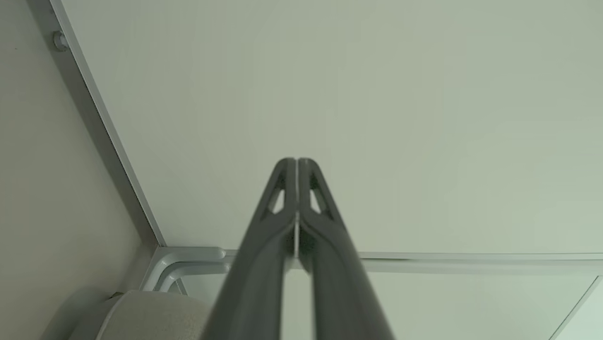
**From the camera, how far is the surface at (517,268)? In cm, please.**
82.3 cm or so.

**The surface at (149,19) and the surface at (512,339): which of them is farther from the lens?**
It would be the surface at (512,339).

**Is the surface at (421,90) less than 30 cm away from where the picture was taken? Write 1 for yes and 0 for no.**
0

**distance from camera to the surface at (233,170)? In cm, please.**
It's roughly 72.3 cm from the lens.

